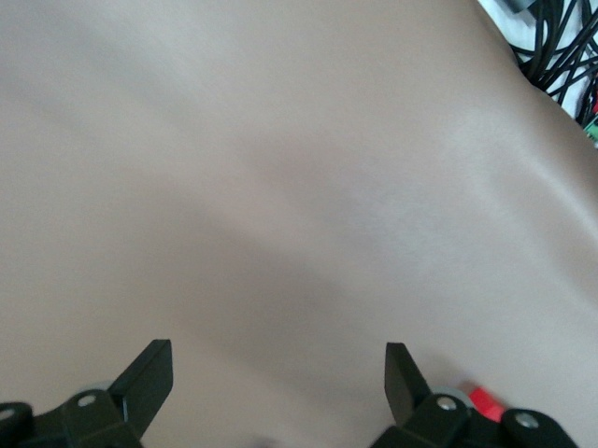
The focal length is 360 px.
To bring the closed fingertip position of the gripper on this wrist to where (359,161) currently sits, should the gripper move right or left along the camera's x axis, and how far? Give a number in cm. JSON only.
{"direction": "right", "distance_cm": 6.8}

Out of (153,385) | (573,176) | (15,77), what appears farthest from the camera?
(573,176)

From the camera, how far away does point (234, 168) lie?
353mm

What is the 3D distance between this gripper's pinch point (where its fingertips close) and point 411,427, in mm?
83

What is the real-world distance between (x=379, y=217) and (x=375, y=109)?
0.111 metres

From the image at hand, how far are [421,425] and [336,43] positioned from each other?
0.316 metres

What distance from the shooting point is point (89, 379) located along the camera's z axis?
41.7cm

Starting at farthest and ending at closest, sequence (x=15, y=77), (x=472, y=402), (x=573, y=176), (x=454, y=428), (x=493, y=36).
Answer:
(x=472, y=402) > (x=573, y=176) > (x=493, y=36) > (x=15, y=77) > (x=454, y=428)

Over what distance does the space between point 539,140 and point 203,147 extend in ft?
1.111

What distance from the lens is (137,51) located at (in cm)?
31.2

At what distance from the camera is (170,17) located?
30.5cm

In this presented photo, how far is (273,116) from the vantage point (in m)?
0.340

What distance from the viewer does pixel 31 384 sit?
41.2 centimetres

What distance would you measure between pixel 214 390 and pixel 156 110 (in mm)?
326

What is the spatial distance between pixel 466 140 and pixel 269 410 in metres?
0.392

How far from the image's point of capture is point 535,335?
0.463 m

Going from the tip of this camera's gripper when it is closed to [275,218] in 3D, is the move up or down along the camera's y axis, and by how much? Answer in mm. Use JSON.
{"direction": "up", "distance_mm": 72}

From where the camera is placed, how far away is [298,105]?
33.9 cm

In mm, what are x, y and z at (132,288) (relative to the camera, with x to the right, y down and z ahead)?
(-182, 65, 387)

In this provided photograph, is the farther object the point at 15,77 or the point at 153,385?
the point at 15,77

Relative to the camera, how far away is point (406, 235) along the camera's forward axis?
395 mm

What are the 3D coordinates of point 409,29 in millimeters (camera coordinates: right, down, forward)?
(98, -180, 326)

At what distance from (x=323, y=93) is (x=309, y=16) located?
2.58 inches

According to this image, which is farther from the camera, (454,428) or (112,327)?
(112,327)

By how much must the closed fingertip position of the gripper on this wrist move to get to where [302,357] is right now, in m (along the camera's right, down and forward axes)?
(0.011, 0.094, 0.270)

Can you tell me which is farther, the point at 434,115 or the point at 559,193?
the point at 559,193

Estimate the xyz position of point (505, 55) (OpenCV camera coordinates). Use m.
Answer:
(0.195, -0.166, 0.345)
